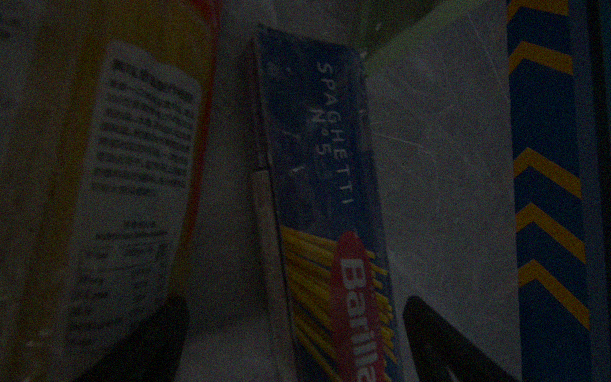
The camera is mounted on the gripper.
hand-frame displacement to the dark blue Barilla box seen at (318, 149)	right: 1.1 cm; up: 5.6 cm; forward: 3.6 cm
